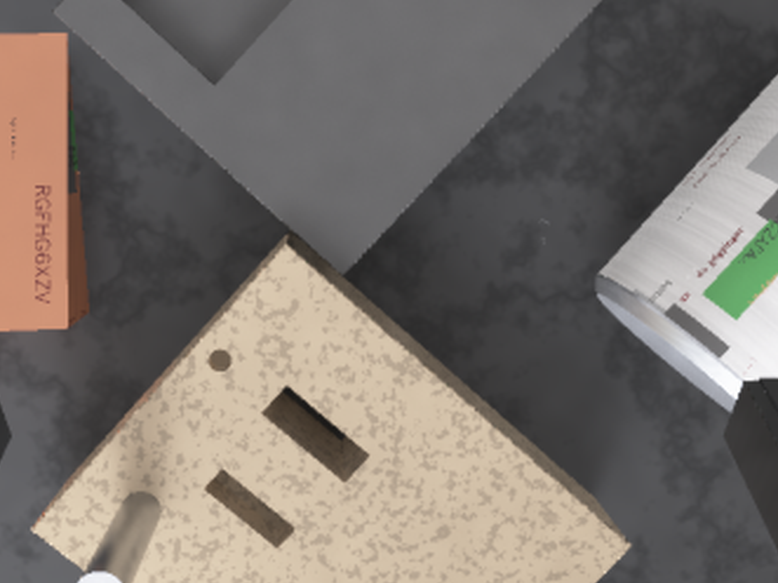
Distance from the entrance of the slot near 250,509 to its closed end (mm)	12mm
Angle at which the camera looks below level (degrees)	78°
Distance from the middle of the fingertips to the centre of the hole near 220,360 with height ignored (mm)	51mm
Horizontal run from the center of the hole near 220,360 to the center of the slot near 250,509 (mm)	49mm
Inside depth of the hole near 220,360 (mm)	5mm
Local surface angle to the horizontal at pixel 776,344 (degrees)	3°
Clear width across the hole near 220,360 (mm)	7mm
